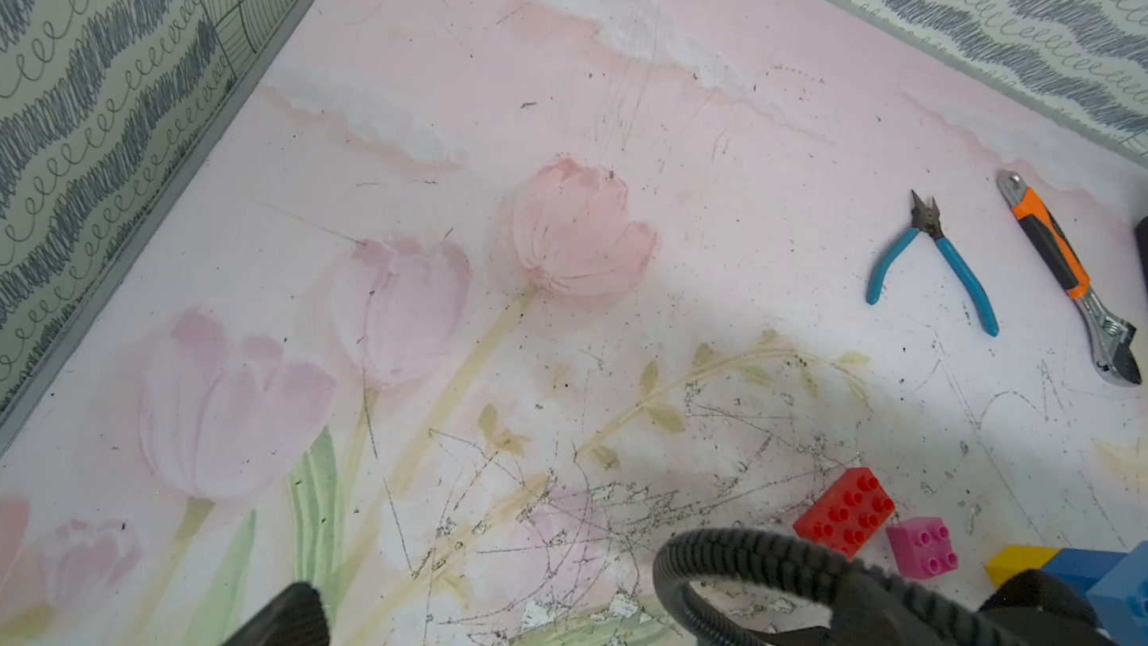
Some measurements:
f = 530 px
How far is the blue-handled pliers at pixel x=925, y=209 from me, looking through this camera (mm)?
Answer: About 464 millimetres
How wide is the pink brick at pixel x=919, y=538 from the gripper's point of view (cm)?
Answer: About 3.8 centimetres
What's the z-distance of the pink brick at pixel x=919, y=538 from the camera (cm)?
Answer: About 35.6 centimetres
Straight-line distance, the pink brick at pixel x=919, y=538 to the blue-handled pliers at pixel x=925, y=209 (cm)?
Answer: About 26.1 centimetres
